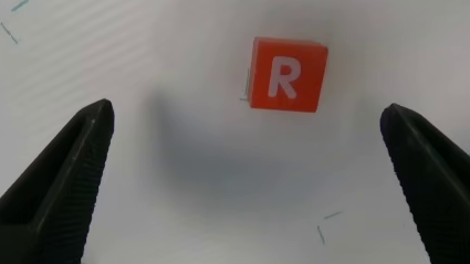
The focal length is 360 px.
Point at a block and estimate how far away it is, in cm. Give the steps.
Location: (288, 63)
Opposite edges: (250, 71), (322, 78)
Size in pixels = √((322 − 250)² + (78 − 71)²) = 72 px
True size ≈ 3.1 cm
Depth = focal length × true size ÷ size in pixels = 360 × 3.1 ÷ 72 = 15.5 cm
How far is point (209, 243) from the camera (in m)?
0.200
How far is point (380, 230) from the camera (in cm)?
20.0
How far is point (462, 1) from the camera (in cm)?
15.6
